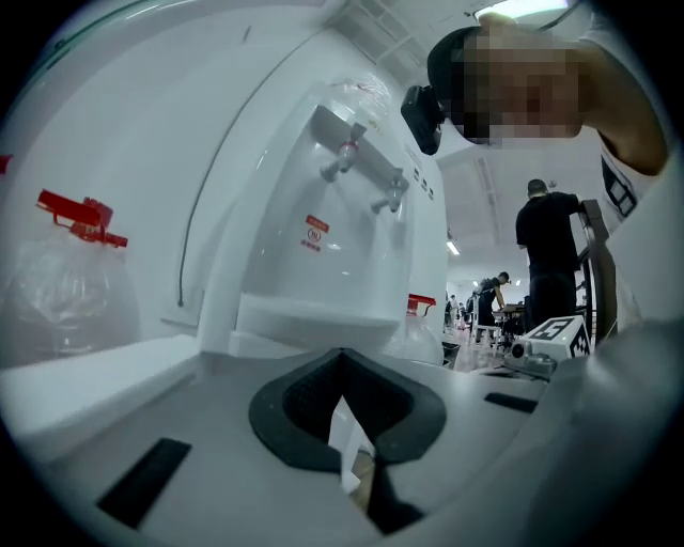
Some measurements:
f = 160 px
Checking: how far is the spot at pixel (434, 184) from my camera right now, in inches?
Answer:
48.1
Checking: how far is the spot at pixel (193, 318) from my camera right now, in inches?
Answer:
10.3
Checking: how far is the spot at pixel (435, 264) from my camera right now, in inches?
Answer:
40.7
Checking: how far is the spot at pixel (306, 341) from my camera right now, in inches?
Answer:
5.6
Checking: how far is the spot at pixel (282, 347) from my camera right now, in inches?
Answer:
5.4
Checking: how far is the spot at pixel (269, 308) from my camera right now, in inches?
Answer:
4.8
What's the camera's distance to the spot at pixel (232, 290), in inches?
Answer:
4.7
